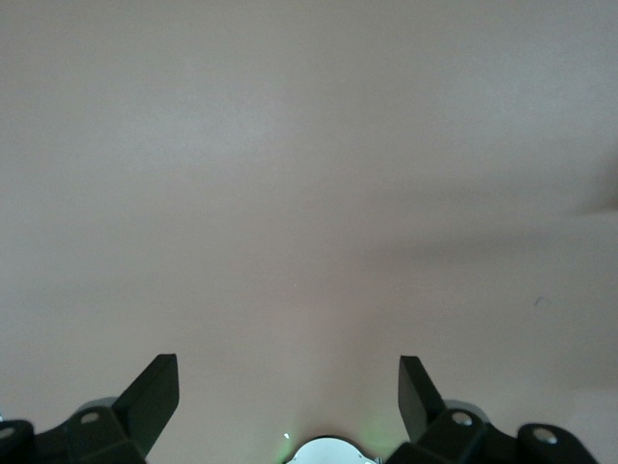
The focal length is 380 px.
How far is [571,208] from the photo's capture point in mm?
592

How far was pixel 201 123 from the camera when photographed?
23.48 inches

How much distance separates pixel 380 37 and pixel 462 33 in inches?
4.67

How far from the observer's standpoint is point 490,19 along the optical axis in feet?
1.772

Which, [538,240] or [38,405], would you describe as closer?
[538,240]

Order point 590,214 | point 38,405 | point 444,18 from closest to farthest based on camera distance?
point 444,18 → point 590,214 → point 38,405

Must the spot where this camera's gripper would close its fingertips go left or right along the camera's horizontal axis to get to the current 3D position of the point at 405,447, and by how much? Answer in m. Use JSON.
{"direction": "right", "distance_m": 0.032}

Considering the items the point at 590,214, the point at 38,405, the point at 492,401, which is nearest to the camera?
the point at 590,214

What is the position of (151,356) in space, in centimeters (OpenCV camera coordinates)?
(-30.1, 22.4, 69.5)

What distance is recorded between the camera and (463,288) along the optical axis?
24.89 inches

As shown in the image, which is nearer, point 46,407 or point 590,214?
point 590,214

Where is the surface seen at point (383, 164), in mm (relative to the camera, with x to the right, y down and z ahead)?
(114, -113, 595)

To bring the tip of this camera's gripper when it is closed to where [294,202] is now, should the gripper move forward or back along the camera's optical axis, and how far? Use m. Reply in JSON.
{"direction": "forward", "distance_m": 0.452}

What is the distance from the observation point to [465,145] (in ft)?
1.906

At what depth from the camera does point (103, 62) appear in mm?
584

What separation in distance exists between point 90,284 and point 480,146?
0.706 metres

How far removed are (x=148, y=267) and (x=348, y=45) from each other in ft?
1.615

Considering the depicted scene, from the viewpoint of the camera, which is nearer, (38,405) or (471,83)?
(471,83)

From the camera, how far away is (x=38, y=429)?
745 millimetres

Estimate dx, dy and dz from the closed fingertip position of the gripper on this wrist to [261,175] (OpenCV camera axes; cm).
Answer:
(-7.2, -16.1, 44.5)

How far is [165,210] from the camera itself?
631 mm

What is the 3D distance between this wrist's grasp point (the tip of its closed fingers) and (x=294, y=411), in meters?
0.602

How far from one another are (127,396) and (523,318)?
0.675m

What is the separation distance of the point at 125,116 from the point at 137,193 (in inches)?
4.93

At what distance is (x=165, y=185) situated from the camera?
622 millimetres

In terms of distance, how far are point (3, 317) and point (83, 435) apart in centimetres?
79.5

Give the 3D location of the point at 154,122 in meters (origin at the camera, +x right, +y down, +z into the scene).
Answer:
(-0.255, -0.184, 0.600)
